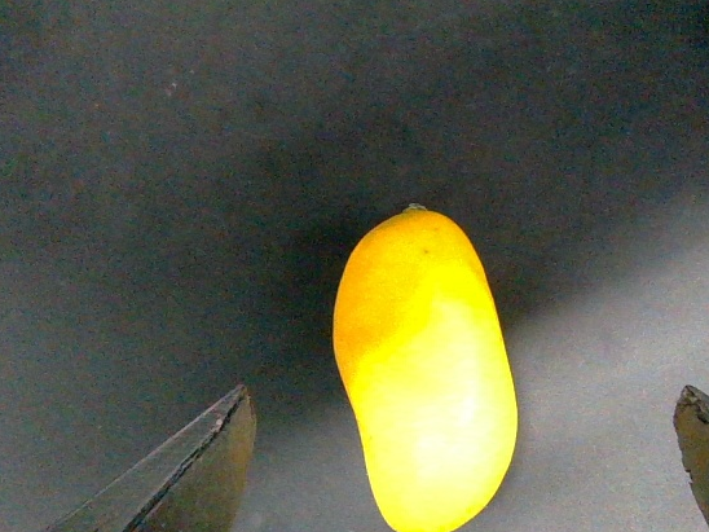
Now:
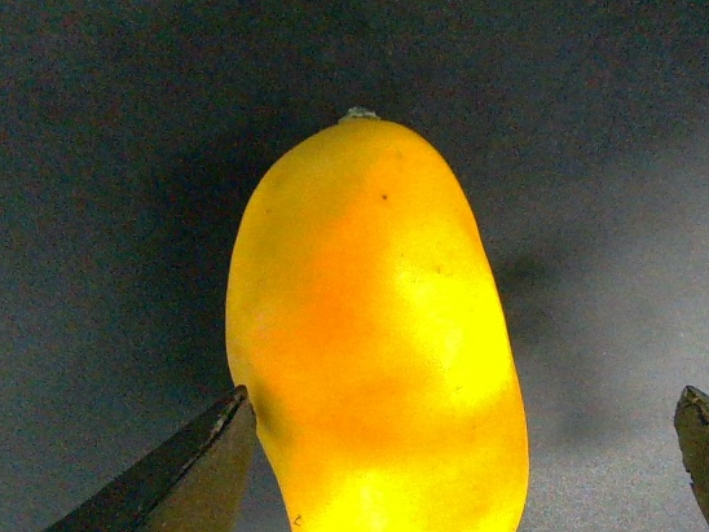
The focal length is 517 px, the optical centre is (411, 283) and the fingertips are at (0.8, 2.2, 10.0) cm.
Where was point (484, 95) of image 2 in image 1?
[499, 196]
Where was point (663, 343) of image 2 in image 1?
[616, 356]
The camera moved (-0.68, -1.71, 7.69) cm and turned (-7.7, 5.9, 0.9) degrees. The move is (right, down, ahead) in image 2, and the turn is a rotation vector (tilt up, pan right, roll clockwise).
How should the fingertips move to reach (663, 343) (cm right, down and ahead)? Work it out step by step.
In image 1: (616, 356)
Lens distortion: small
With the camera's turn undone = (616, 356) rotated by (7.7, -5.9, -0.9) degrees = (556, 282)
Shift in x = 556 − 663 = -107 px
Pixels from centre = 556 − 411 = 145 px
Depth = (focal length × move right − pixels from centre × move ahead) / shift = (517 × (-0.68) − 145 × 7.69) / (-107) = (-351.56 − 1115.05) / (-107) = -1466.61 / (-107) = 13.7 cm
Right of the camera = (x − centre x) × depth / focal length = (663 − 411) × 13.7 / 517 = 6.7 cm
Down from the camera = (y − centre y) × depth / focal length = (343 − 283) × 13.7 / 517 = 1.6 cm
From the fingertips = (right, down, depth) − fingertips = (6.7, 1.6, 13.7) − (0.8, 2.2, 10.0) = (5.9, -0.6, 3.7) cm
Would the fingertips close on that exact spot? no
